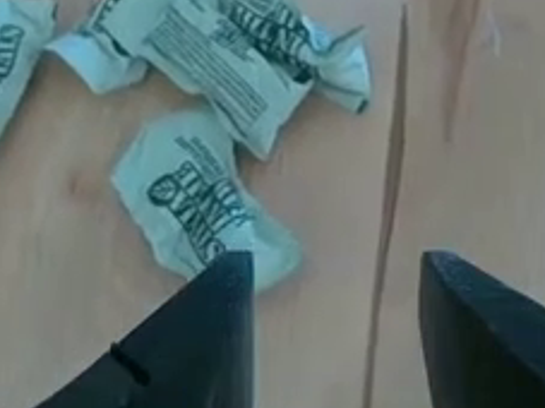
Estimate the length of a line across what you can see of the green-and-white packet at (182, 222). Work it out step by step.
Real size ≈ 2.6 cm
Opposite edges: (149, 244), (240, 185)
Size in pixels = sqrt((240 - 149)^2 + (244 - 185)^2) = 108 px
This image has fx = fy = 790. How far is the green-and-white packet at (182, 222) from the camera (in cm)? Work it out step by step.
Distance from the camera = focal length * real size / size in pixels = 790 * 2.6 / 108 = 19.0 cm
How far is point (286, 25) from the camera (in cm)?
19.7
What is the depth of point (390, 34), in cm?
20.8
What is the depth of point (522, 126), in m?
0.194
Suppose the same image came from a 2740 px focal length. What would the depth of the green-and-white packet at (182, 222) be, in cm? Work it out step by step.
Distance from the camera = focal length * real size / size in pixels = 2740 * 2.6 / 108 = 66.0 cm
